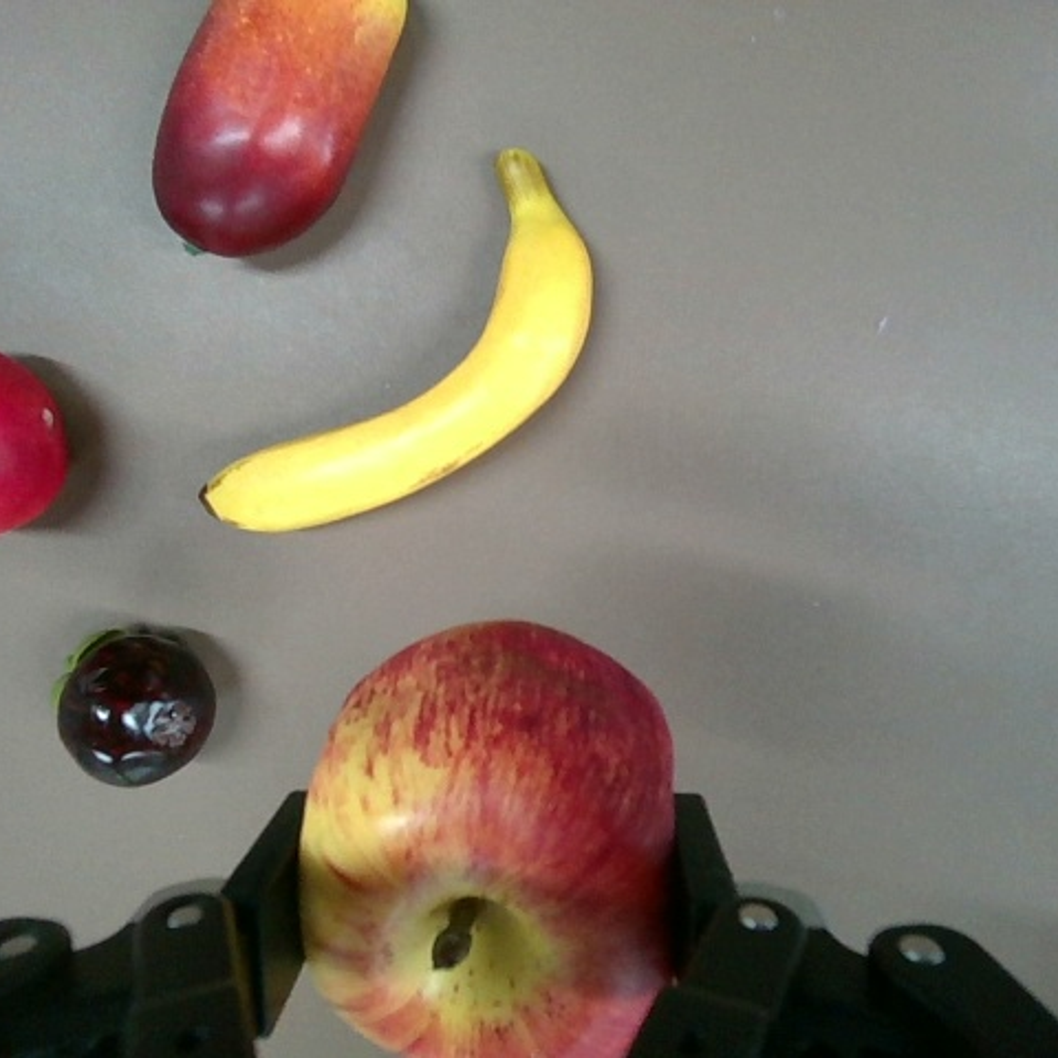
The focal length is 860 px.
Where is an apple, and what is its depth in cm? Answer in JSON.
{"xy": [488, 827], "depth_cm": 12.5}
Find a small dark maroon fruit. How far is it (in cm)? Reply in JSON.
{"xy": [135, 695], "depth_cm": 33.7}
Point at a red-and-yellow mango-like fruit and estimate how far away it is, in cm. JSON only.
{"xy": [278, 82], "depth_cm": 28.8}
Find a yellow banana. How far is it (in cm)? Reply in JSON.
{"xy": [316, 479], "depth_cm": 33.1}
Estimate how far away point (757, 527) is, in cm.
37.4
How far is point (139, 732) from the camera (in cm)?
33.8
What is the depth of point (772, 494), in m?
0.371
